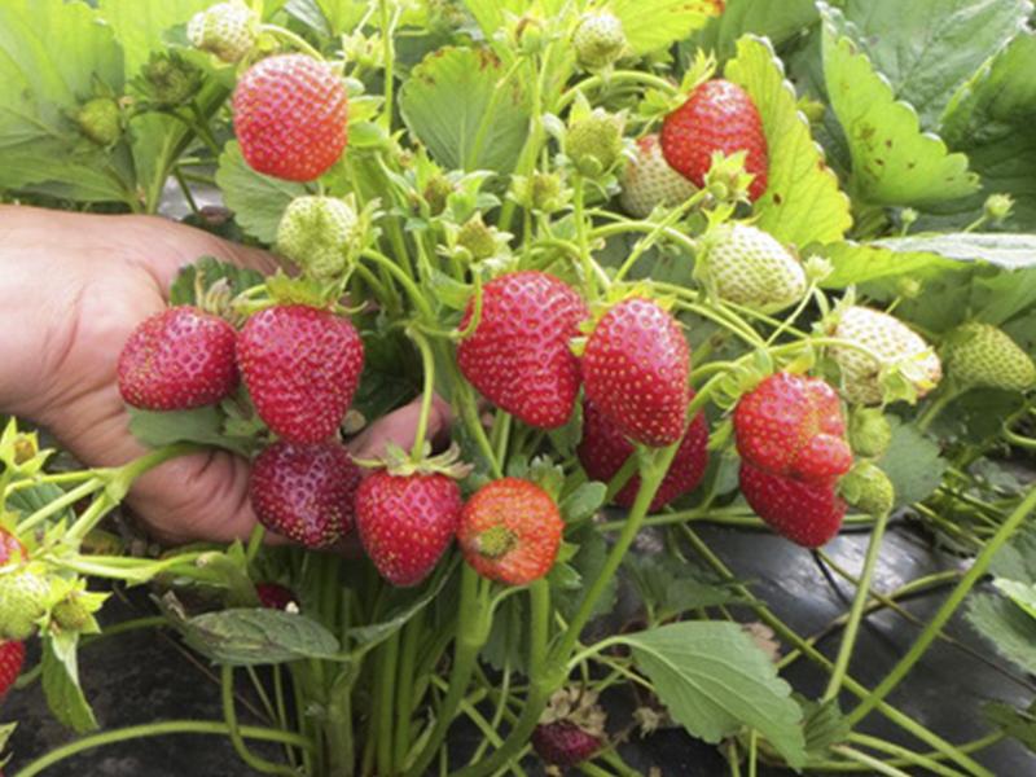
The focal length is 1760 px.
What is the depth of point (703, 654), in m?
0.510
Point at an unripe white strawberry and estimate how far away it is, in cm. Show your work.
Location: (883, 358)
Edge pixels: (834, 326), (930, 390)
Span in pixels = sqrt((930 - 834)**2 + (390 - 326)**2) = 115 px
True span ~ 2.9 cm
Depth = focal length * true span / span in pixels = 1760 * 2.9 / 115 = 44.4 cm
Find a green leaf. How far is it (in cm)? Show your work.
Location: (790, 156)
Edge pixels: (749, 36), (819, 241)
Span in pixels = sqrt((819 - 749)**2 + (241 - 36)**2) = 217 px
True span ~ 6.0 cm
Depth = focal length * true span / span in pixels = 1760 * 6.0 / 217 = 48.7 cm
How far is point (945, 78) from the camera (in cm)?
58.8
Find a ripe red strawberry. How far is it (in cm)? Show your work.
Location: (526, 347)
Edge pixels: (519, 272), (531, 425)
Span in pixels = sqrt((531 - 519)**2 + (425 - 272)**2) = 153 px
True span ~ 3.9 cm
Depth = focal length * true span / span in pixels = 1760 * 3.9 / 153 = 44.9 cm
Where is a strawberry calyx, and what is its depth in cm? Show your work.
Location: (420, 462)
Edge pixels: (354, 460), (473, 465)
Span in pixels = sqrt((473 - 354)**2 + (465 - 460)**2) = 119 px
True span ~ 3.2 cm
Depth = focal length * true span / span in pixels = 1760 * 3.2 / 119 = 47.3 cm
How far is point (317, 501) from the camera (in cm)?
49.2
